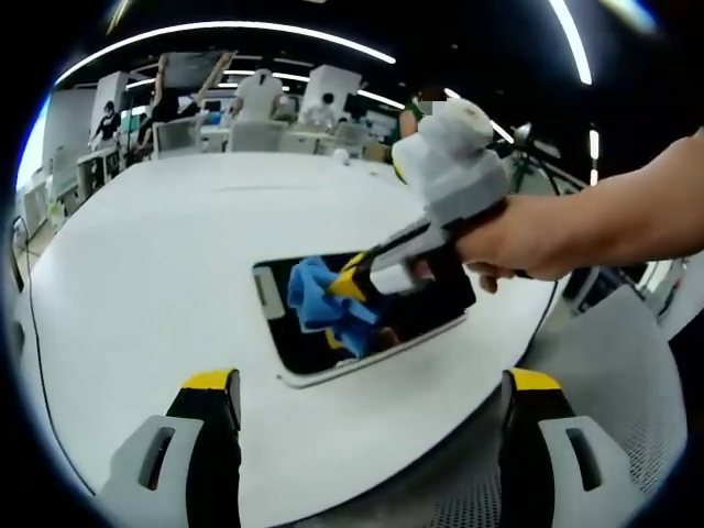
**how far apart point x=359, y=278 and the cloth at x=328, y=303
Answer in a sentence.**
The distance is about 4.2 centimeters.

**What's the depth of the cloth at x=328, y=303 in this frame? Tell me briefly.**
21.5 centimeters or so.

**Looking at this photo, would you say point x=507, y=290 is nearer to the camera than point x=249, y=240? Return a boolean.**
false

